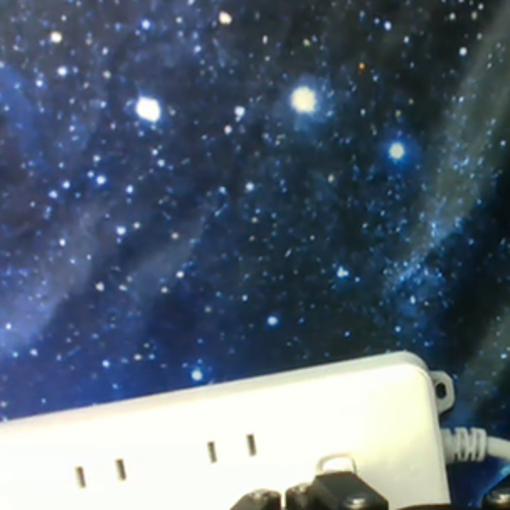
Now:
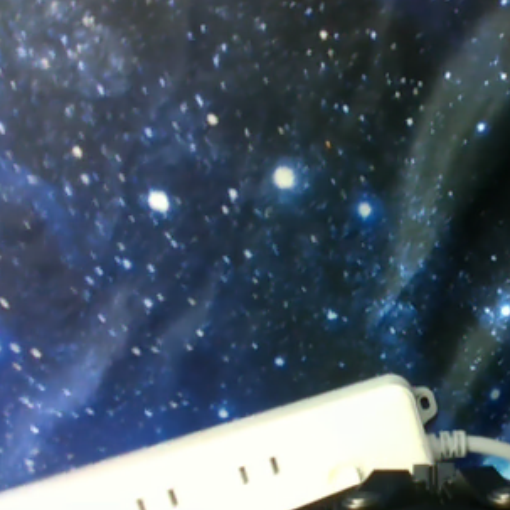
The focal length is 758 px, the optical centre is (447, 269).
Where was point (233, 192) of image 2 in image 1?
[240, 110]
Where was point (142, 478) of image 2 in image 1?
[86, 442]
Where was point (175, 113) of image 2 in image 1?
[181, 5]
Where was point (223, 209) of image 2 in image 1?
[225, 129]
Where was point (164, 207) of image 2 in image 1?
[153, 117]
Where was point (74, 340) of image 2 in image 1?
[25, 265]
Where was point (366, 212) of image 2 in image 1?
[398, 154]
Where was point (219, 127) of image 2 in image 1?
[232, 28]
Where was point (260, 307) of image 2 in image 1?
[256, 252]
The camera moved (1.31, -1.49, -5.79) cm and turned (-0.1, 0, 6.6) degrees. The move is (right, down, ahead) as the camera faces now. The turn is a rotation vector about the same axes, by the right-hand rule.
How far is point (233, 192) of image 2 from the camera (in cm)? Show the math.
Match in image 1: (240, 110)
Lens distortion: small
Without the rotation = (240, 110) rotated by (0.1, 0, -6.6) degrees = (223, 133)
Shift in y = 133 - 192 = -59 px
Pixels from centre = 133 - 269 = -136 px
Depth = (focal length * move down - pixels from centre * move ahead) / shift = (758 * (-1.49) - (-136) * (-5.79)) / (-59) = (-1129.42 - 787.44) / (-59) = -1916.86 / (-59) = 32.5 cm
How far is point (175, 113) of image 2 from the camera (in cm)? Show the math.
Match in image 1: (181, 5)
Lens distortion: small
Without the rotation = (181, 5) rotated by (0.1, 0, -6.6) degrees = (152, 36)
Shift in y = 36 - 113 = -77 px
Pixels from centre = 36 - 269 = -233 px
Depth = (focal length * move down - pixels from centre * move ahead) / shift = (758 * (-1.49) - (-233) * (-5.79)) / (-77) = (-1129.42 - 1349.07) / (-77) = -2478.49 / (-77) = 32.2 cm
